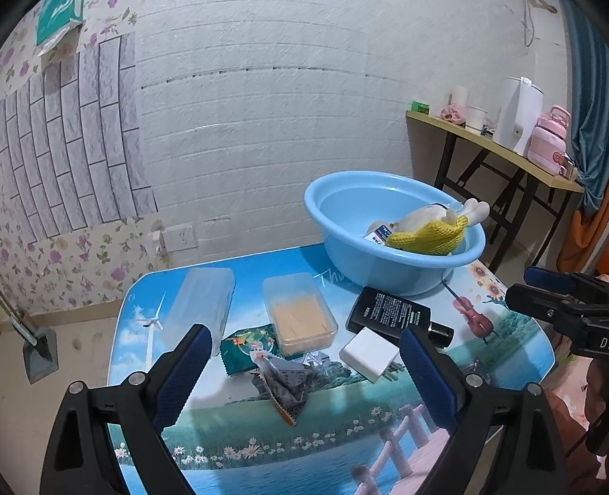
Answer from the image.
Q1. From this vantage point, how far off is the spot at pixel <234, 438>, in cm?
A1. About 15.7 centimetres.

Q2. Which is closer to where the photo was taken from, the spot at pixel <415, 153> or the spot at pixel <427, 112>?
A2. The spot at pixel <427, 112>.

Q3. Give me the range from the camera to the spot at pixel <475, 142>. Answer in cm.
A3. About 53.0 centimetres.

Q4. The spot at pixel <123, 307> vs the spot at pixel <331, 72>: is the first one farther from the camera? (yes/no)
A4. No.

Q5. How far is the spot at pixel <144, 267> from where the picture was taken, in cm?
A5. About 78.1 centimetres.

